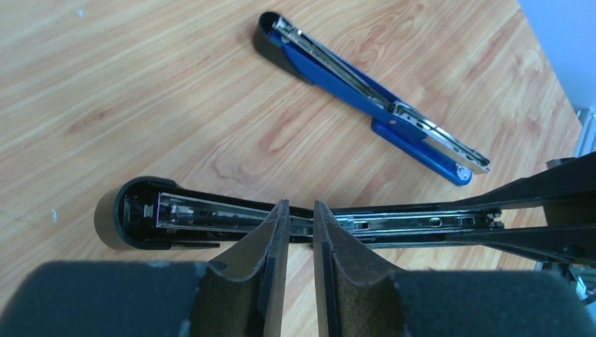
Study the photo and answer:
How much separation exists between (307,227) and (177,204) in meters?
0.09

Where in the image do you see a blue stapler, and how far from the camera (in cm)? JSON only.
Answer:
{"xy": [351, 88], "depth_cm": 25.9}

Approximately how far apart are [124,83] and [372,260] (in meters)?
0.19

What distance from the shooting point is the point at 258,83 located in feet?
0.80

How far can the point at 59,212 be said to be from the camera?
0.17 metres

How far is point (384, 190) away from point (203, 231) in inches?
7.25

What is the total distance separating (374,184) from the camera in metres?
0.29

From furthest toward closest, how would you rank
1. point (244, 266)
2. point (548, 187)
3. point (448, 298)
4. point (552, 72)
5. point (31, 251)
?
1. point (552, 72)
2. point (548, 187)
3. point (31, 251)
4. point (244, 266)
5. point (448, 298)

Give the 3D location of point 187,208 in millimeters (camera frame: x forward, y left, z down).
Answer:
(163, 63, 20)

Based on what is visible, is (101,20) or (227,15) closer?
(101,20)

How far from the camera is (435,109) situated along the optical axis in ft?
1.16

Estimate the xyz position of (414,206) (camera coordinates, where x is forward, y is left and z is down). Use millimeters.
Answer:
(226, -83, 26)

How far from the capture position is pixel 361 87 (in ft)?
0.87

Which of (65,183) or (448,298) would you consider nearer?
(448,298)

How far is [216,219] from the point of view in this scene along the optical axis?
17.1 centimetres

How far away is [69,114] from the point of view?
0.18 m

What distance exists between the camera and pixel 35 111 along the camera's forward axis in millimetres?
170

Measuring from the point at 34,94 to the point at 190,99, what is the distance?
8.6cm
